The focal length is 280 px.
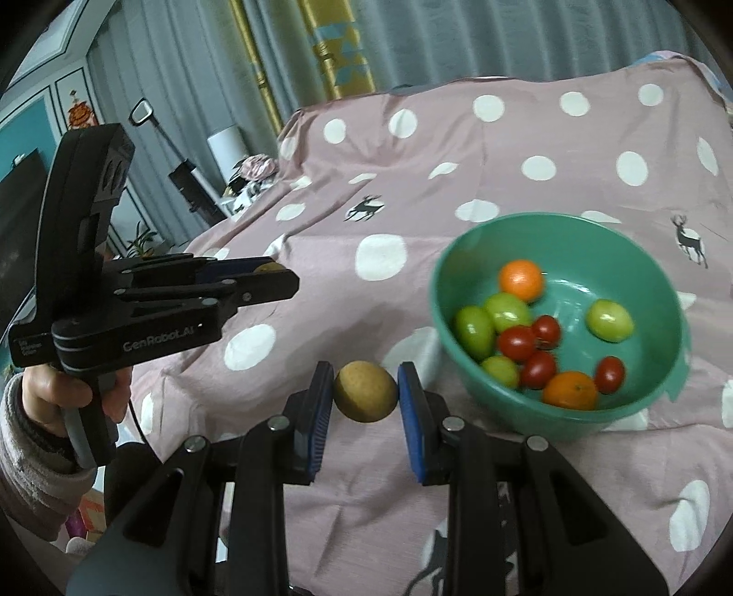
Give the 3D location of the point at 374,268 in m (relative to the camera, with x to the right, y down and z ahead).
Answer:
(0.007, -0.040, 0.355)

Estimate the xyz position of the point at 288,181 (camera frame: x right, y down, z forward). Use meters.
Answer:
(-0.223, -0.331, 0.715)

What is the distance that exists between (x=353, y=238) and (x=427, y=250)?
0.10 metres

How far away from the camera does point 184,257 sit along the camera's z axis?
170 millimetres

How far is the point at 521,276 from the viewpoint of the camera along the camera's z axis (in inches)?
8.98

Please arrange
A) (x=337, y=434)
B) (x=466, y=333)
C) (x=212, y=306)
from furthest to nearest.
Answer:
1. (x=466, y=333)
2. (x=337, y=434)
3. (x=212, y=306)

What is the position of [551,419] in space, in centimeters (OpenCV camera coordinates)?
(8.9, 5.8, 10.6)

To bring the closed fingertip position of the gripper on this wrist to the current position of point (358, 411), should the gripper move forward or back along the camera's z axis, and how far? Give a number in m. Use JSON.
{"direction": "back", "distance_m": 0.020}

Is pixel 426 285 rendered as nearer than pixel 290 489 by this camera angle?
No

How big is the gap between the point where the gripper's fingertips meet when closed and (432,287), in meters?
0.09

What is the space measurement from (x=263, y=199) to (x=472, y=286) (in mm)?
591

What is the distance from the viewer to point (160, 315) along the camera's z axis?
9.0 cm

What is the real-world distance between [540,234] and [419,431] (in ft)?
0.79

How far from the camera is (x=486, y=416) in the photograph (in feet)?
0.58

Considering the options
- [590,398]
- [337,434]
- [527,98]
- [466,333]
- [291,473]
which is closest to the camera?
[291,473]

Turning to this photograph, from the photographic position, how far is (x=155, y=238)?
1951 millimetres

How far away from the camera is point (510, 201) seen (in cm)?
39.1

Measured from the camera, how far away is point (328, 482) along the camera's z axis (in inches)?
5.81

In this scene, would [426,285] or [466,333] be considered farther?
[426,285]

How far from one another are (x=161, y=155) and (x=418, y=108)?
1.89 meters

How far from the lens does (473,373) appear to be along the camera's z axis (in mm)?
134

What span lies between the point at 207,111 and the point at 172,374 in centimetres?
154.0

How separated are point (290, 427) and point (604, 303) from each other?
0.834 ft

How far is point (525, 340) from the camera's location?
7.28 inches

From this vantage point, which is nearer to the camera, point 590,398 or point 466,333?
point 590,398

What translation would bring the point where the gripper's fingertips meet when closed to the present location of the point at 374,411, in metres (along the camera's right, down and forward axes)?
(0.001, 0.009, -0.020)

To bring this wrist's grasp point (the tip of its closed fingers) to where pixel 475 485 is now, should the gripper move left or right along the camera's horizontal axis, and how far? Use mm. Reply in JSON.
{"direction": "right", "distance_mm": 25}
